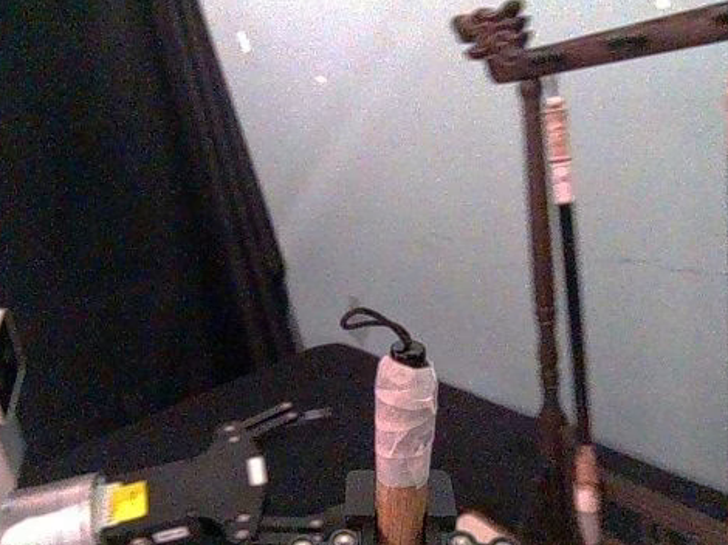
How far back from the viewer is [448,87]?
57.0 centimetres

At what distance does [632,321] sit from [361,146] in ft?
1.198

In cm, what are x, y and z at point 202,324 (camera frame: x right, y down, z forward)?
(-26.2, 8.5, 99.1)

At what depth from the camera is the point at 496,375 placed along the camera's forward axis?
0.645 m

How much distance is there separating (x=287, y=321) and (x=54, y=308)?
352 mm

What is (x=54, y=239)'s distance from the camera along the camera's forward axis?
33.93 inches

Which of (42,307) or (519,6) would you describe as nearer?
(519,6)

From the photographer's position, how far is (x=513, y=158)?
53.2 centimetres

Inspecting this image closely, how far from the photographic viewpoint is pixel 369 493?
0.470 ft

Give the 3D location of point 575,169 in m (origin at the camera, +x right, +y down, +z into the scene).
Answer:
(0.168, -0.082, 0.484)

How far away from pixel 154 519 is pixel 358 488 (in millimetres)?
253

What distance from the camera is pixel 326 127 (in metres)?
0.760

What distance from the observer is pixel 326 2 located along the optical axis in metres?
0.679

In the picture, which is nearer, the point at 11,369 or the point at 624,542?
the point at 11,369

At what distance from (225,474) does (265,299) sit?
24.92 inches

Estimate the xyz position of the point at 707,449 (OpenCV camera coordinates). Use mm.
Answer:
(267, 138, 463)

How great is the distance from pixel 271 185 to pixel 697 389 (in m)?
0.655

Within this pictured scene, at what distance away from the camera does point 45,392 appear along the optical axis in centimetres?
86.9

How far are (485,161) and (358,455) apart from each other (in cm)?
31.7

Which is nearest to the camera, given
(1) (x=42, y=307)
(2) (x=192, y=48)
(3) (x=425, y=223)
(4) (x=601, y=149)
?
(4) (x=601, y=149)

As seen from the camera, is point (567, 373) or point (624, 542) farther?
point (567, 373)

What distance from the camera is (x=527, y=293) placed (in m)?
0.571

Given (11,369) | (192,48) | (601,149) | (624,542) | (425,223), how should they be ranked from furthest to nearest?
(192,48)
(425,223)
(601,149)
(624,542)
(11,369)
